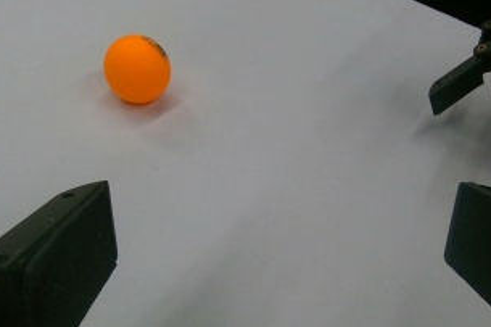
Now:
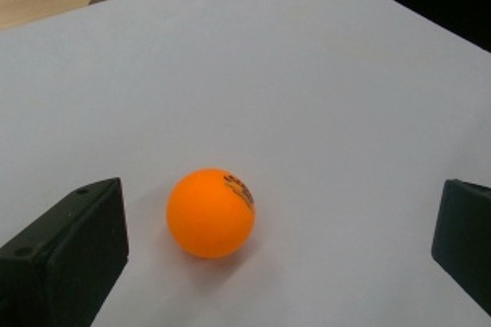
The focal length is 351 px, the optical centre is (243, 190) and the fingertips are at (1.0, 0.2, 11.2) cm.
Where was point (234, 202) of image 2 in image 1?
[153, 57]
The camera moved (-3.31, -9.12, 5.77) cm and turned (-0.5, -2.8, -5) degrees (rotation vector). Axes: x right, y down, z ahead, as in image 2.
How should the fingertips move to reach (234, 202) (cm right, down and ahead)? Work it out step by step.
In image 1: (153, 57)
Lens distortion: small
With the camera's turn undone = (153, 57) rotated by (0.5, 2.8, 5) degrees = (183, 48)
Disparity in y = 48 − 202 = -154 px
Pixels from centre = 48 − 190 = -142 px
Depth = (focal length × move down − pixels from centre × move ahead) ÷ disparity = (351 × (-9.12) − (-142) × 5.77) ÷ (-154) = (-3201.12 − (-819.34)) ÷ (-154) = -2381.78 ÷ (-154) = 15.5 cm
Right of the camera = (x − centre x) × depth ÷ focal length = (234 − 243) × 15.5 ÷ 351 = -0.4 cm
Down from the camera = (y − centre y) × depth ÷ focal length = (202 − 190) × 15.5 ÷ 351 = 0.5 cm
Offset = (right, down, depth) − fingertips = (-0.4, 0.5, 15.5) − (1.0, 0.2, 11.2) = (-1.4, 0.3, 4.3) cm
Between the fingers? no
